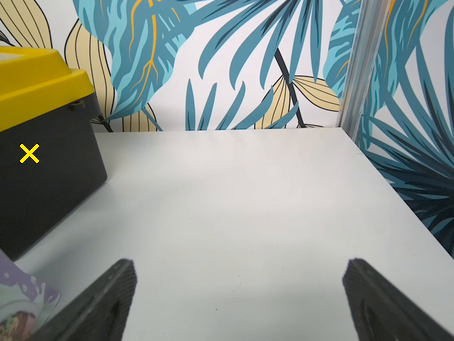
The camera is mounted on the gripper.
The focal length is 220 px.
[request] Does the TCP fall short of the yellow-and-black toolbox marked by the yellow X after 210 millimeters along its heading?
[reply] No
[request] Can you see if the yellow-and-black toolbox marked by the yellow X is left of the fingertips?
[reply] Yes
